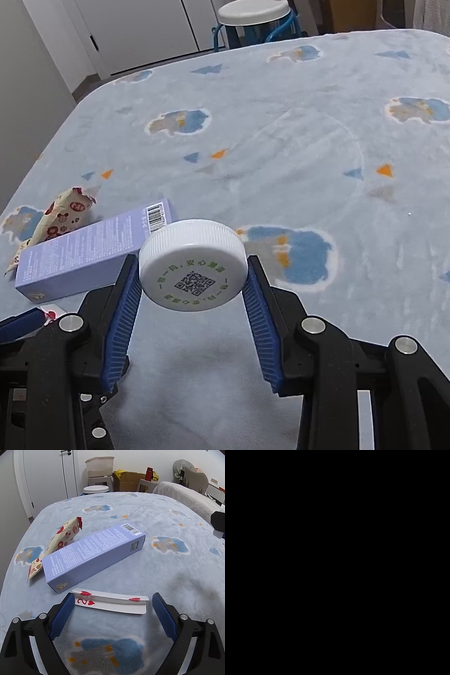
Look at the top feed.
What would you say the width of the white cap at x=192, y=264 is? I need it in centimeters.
3.6
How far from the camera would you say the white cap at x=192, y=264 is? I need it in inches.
4.1
